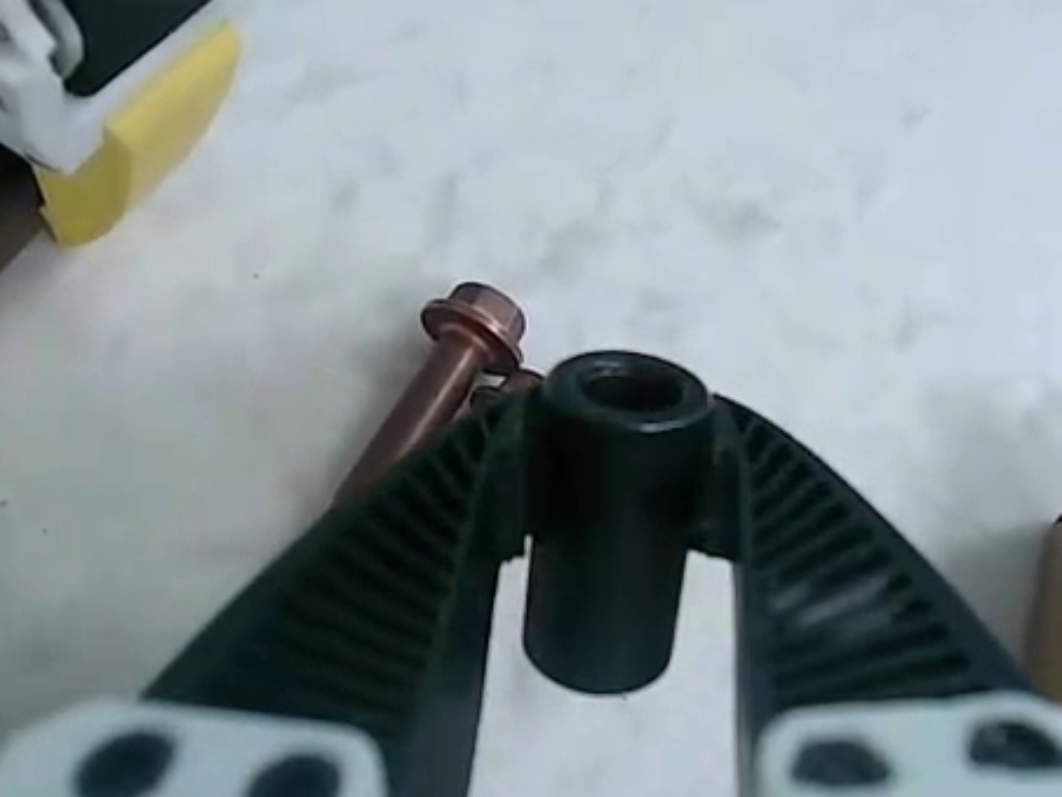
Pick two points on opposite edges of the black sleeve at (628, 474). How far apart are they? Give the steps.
Actual size ≈ 4.3 cm
Edge pixels: (622, 693), (632, 354)
Size in pixels = √((632 - 622)² + (693 - 354)²) = 339 px
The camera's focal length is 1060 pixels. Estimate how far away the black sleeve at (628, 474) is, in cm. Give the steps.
Depth = focal length · actual size / size in pixels = 1060 · 4.3 / 339 = 13.4 cm
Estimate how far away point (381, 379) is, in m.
0.19
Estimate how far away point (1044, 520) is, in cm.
22.2
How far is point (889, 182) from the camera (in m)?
0.26
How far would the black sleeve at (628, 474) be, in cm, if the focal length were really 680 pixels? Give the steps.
Depth = focal length · actual size / size in pixels = 680 · 4.3 / 339 = 8.6 cm
